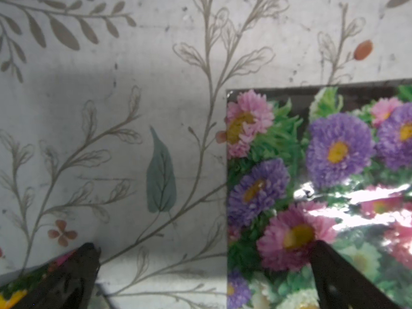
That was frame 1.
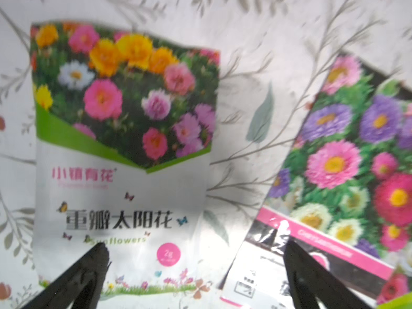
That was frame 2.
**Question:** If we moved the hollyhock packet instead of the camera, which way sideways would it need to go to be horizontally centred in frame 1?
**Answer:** left

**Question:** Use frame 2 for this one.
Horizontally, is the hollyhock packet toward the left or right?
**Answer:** left

